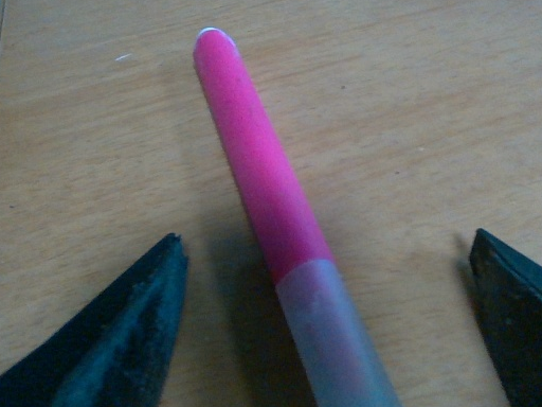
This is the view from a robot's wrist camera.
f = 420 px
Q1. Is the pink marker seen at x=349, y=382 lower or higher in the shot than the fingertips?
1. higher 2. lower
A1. 2

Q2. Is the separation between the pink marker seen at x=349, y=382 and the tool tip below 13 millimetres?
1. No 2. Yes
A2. 1

